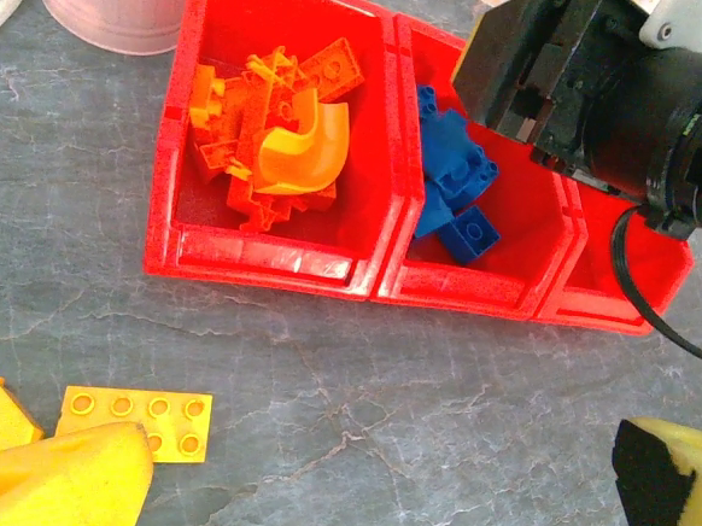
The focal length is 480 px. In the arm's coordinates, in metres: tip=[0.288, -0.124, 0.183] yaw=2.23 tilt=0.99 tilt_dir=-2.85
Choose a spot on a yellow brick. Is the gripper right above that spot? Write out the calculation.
Yellow brick: pixel (174, 418)
Where the gripper would land: (217, 473)
Gap right in the picture ≈ -0.025 m
Gap up in the picture ≈ 0.023 m
Picture right, in the arm's axes = (cos(yaw), sin(yaw)) = (cos(2.23), sin(2.23)) = (-0.612, 0.790)
Picture up, in the arm's axes = (-sin(yaw), cos(yaw)) = (-0.790, -0.612)
Move = gap right × picture right + gap up × picture up = -0.025 × (-0.612, 0.790) + 0.023 × (-0.790, -0.612) = (-0.003, -0.034) m
Target = tip + move = (0.288, -0.124) + (-0.003, -0.034) = (0.285, -0.158) m
Length of the move = √((-0.003)² + (-0.034)²) = 0.034 m
Lined up (within 0.02 m)? 0.034 ≥ 0.02, so no
